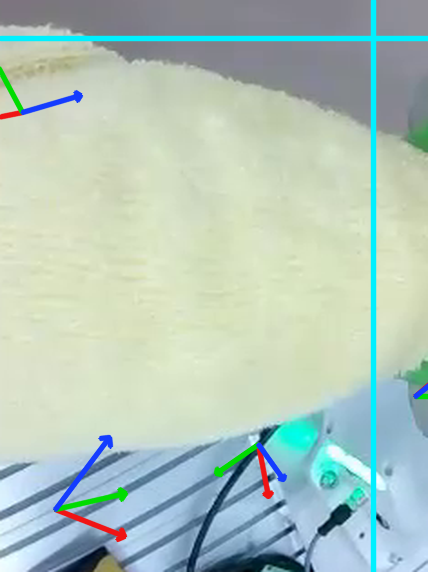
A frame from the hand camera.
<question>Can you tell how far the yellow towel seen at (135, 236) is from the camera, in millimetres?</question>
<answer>89</answer>
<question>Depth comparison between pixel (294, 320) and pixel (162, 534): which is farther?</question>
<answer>pixel (162, 534)</answer>
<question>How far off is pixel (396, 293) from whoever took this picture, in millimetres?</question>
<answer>108</answer>
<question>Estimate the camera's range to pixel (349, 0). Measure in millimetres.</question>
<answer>371</answer>
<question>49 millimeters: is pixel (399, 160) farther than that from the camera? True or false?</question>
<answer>True</answer>
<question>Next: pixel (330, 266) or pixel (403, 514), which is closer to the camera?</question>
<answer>pixel (330, 266)</answer>
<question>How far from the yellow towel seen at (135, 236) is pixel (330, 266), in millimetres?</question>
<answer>32</answer>
